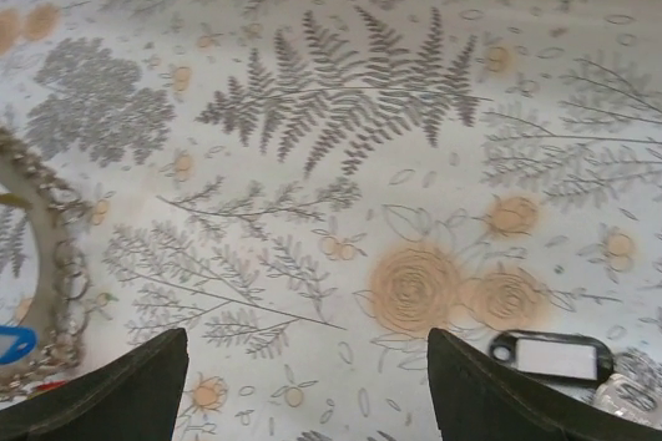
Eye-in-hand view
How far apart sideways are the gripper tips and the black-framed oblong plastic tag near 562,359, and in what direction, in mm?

107mm right

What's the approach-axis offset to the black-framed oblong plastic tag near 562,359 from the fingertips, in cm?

2.4cm

